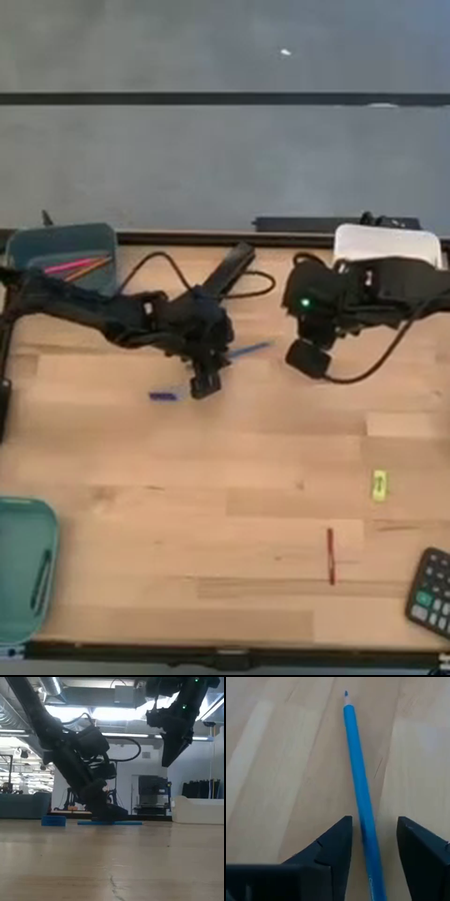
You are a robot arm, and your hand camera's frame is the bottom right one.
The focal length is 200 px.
Side offset from my fingertips to the blue pencil at pixel [360, 795]? Give it in centimeters. Reply in plain English.
I'd say 0.9 cm left.

distance from camera to the blue pencil at pixel [360, 795]? Give it in centimeters. Reply in plain English.
It's about 10.7 cm away.

